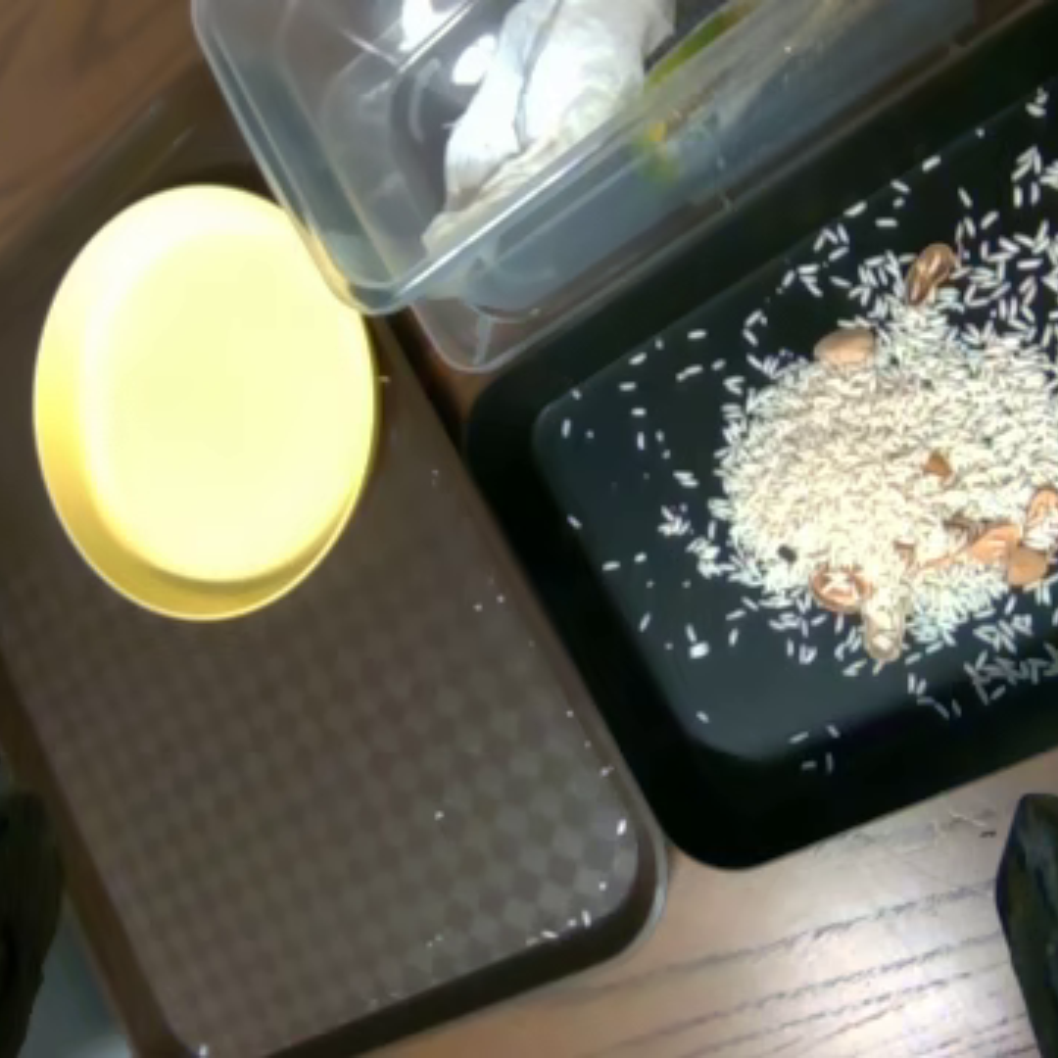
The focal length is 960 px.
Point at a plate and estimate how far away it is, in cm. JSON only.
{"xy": [204, 354], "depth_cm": 42.5}
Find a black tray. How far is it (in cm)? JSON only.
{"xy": [756, 789], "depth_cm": 34.6}
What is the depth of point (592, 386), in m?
0.359
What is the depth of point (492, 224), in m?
0.301
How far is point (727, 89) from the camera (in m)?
0.285
